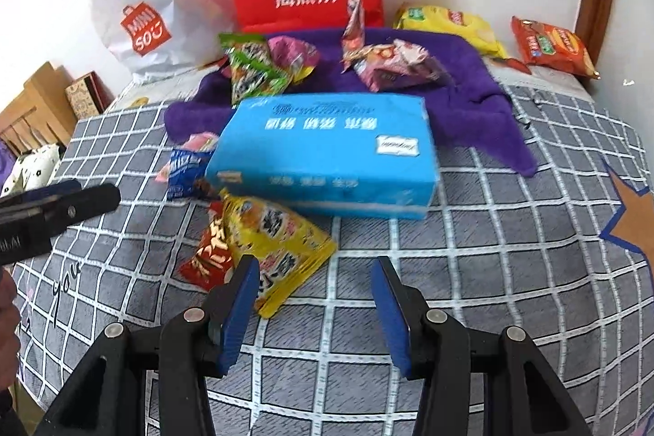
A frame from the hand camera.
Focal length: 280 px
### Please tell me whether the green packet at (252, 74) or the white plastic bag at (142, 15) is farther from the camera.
white plastic bag

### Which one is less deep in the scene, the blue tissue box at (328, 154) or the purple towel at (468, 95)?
blue tissue box

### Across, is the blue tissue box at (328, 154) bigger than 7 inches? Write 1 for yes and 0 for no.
0

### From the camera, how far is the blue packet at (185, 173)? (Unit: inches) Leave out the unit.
8.9

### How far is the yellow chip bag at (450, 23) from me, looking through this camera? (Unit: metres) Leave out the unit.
0.342

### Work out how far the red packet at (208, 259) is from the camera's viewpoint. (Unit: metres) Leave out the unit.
0.178

